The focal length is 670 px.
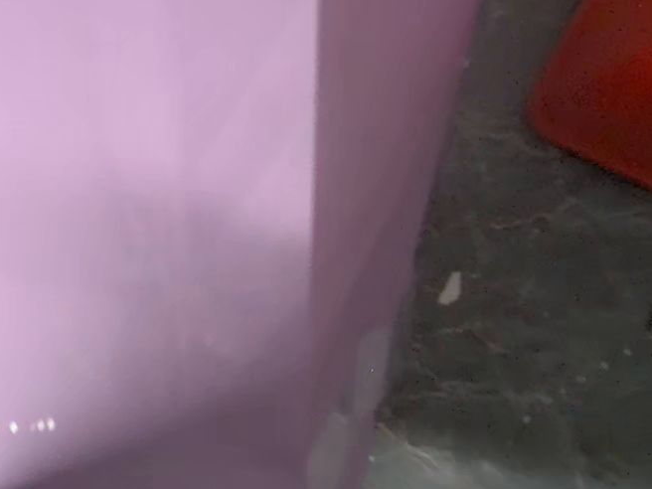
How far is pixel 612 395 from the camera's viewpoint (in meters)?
0.152

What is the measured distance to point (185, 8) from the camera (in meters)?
0.068

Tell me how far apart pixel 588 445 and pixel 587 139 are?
0.057 metres

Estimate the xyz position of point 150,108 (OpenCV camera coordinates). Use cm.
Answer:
(-2.0, -1.4, 7.1)

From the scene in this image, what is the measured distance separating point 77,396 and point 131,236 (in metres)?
0.021

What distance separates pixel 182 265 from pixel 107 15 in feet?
0.092

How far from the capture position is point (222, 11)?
0.221ft

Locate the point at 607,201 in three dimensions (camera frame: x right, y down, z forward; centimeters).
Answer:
(5.2, -0.9, 15.0)

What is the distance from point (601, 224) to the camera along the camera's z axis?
0.495 ft

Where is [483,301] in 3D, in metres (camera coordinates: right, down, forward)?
(0.030, 0.010, 0.154)

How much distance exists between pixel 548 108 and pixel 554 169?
0.019 metres

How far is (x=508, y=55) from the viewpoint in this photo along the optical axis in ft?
0.496

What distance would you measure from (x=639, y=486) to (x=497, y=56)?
0.271ft

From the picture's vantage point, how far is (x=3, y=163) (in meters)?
0.077

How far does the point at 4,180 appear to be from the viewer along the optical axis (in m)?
0.077

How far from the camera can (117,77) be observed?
0.072 metres

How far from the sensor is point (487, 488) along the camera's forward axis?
6.14 inches
